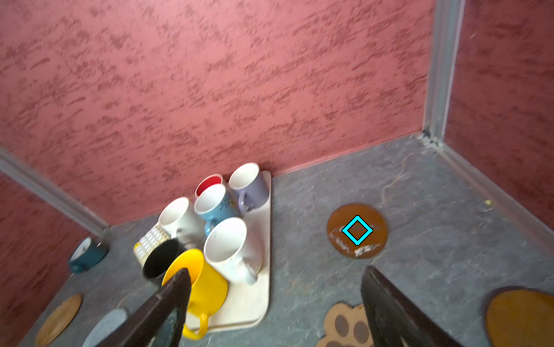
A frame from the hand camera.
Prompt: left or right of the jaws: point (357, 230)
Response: right

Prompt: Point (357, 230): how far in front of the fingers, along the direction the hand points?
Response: about 22 centimeters

